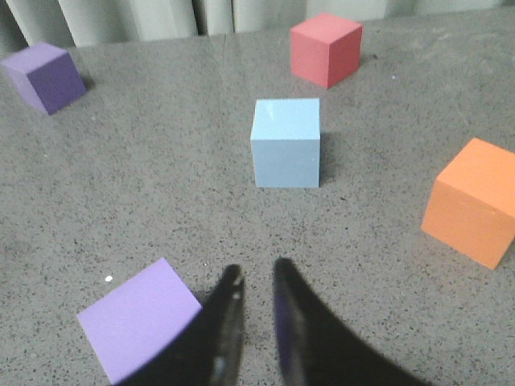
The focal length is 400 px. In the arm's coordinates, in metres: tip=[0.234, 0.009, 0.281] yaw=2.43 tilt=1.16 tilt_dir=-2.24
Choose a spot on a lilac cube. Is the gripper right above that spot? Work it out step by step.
Lilac cube: pixel (138, 318)
Spot straight below the gripper: below the image
Gap right in the image ~ -0.085 m
Gap up in the image ~ 0.053 m
Image right, in the arm's axes = (cos(yaw), sin(yaw)) = (cos(2.43), sin(2.43)) = (-0.757, 0.653)
Image up, in the arm's axes = (-sin(yaw), cos(yaw)) = (-0.653, -0.757)
Move = gap right * image right + gap up * image up = -0.085 * (-0.757, 0.653) + 0.053 * (-0.653, -0.757) = (0.030, -0.096) m
Goal = tip + move = (0.234, 0.009) + (0.030, -0.096) = (0.264, -0.087) m
Length of the move = sqrt(0.030**2 + (-0.096)**2) = 0.101 m
Lined up (within 0.02 m)? 0.101 >= 0.02, so no
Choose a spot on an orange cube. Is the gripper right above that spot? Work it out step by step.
Orange cube: pixel (472, 201)
Spot straight below the gripper: below the image
Gap right in the image ~ 0.135 m
Gap up in the image ~ 0.128 m
Image right, in the arm's axes = (cos(yaw), sin(yaw)) = (cos(2.43), sin(2.43)) = (-0.757, 0.653)
Image up, in the arm's axes = (-sin(yaw), cos(yaw)) = (-0.653, -0.757)
Move = gap right * image right + gap up * image up = 0.135 * (-0.757, 0.653) + 0.128 * (-0.653, -0.757) = (-0.186, -0.009) m
Goal = tip + move = (0.234, 0.009) + (-0.186, -0.009) = (0.048, 0.000) m
Length of the move = sqrt((-0.186)**2 + (-0.009)**2) = 0.186 m
Lined up (within 0.02 m)? 0.186 >= 0.02, so no
